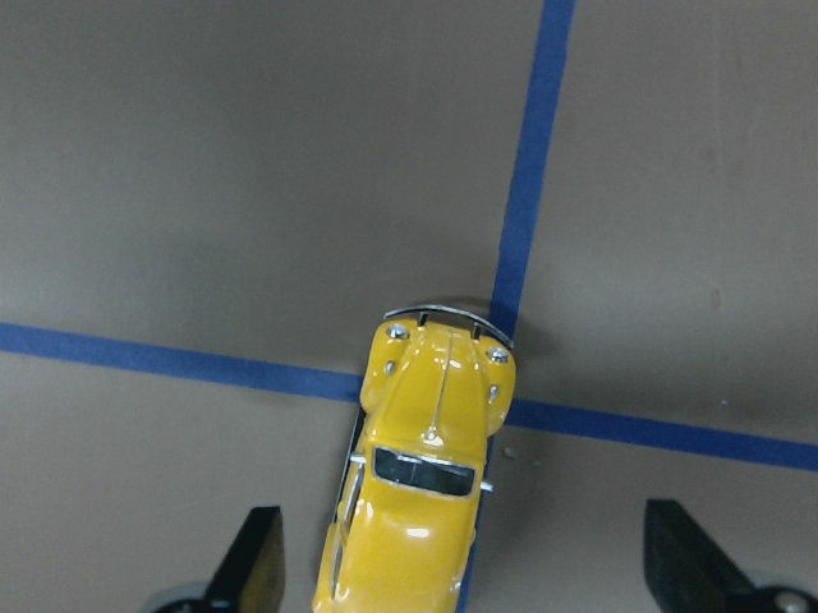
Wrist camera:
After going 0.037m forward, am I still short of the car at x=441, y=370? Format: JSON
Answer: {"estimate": false}
